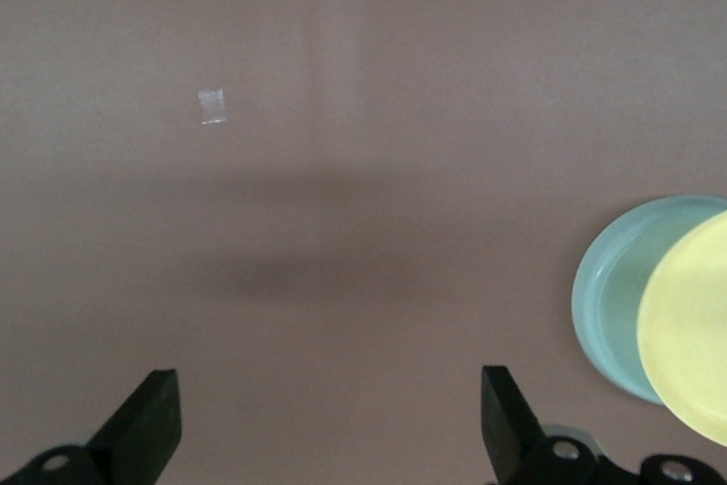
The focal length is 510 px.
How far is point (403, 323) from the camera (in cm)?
46.0
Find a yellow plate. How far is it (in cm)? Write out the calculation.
Pixel: (710, 310)
Endpoints: (709, 220), (709, 438)
Apparent span = 438 − 220 = 218 px
Real span ≈ 14.7 cm
Depth = focal length × real span ÷ apparent span = 510 × 14.7 ÷ 218 = 34.4 cm
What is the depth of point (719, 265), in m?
0.324
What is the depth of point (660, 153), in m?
0.413
